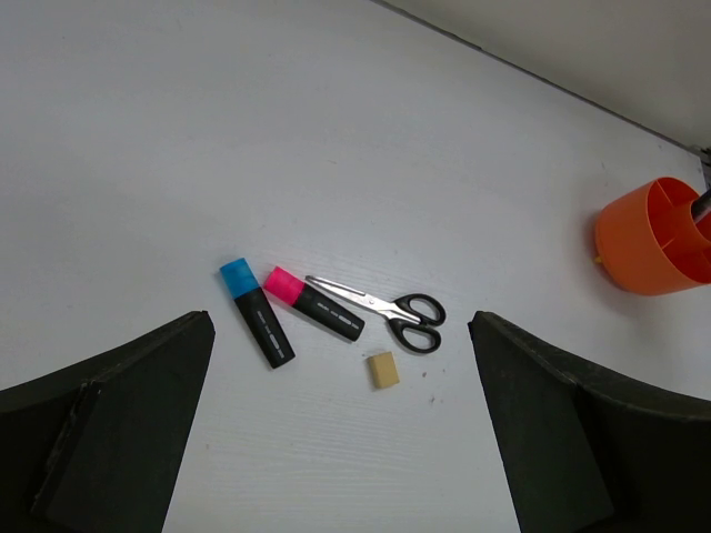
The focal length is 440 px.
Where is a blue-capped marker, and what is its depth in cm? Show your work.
Location: (252, 304)
Opposite edges: (231, 263), (283, 363)
Apparent size = √((283 - 231)² + (363 - 263)²) = 113 px
Actual size ≈ 10.2 cm
Distance from the camera = focal length × actual size / apparent size = 440 × 10.2 / 113 = 39.7 cm
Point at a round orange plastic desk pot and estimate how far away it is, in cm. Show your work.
Location: (652, 249)
Opposite edges: (642, 186), (667, 292)
Apparent size = √((667 - 642)² + (292 - 186)²) = 109 px
Actual size ≈ 13.8 cm
Distance from the camera = focal length × actual size / apparent size = 440 × 13.8 / 109 = 55.7 cm
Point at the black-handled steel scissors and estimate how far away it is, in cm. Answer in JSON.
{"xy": [403, 319], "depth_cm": 45.6}
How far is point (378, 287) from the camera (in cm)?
46.2
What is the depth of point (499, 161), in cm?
59.2
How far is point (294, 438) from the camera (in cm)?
38.5
